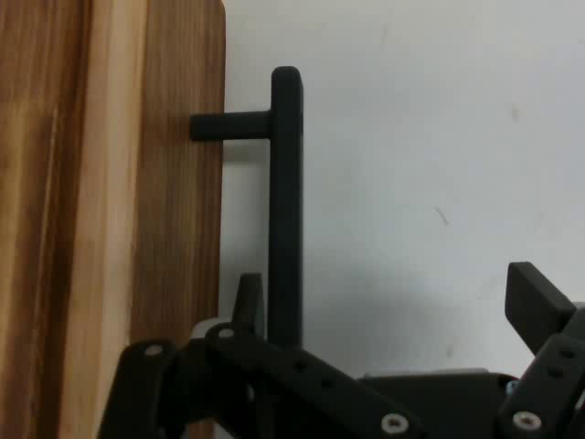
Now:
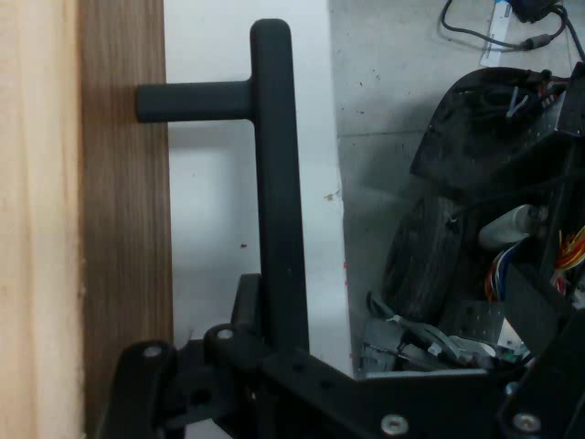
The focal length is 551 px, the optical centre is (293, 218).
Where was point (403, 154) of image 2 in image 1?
out of view
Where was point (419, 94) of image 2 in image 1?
out of view
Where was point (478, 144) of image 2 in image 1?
out of view
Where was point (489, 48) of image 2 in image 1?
out of view
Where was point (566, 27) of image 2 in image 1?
out of view
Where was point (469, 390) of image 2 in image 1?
on the gripper
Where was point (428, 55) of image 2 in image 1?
out of view
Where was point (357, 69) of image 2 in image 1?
out of view
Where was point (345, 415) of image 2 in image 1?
on the gripper
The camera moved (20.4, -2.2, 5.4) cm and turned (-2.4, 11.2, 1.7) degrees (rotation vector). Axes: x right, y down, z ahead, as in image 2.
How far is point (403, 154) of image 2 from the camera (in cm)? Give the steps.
In image 1: out of view, so can't triangulate
Estimated depth ≈ 76.0 cm
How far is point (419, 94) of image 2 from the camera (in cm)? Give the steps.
In image 1: out of view, so can't triangulate
Estimated depth ≈ 77.3 cm
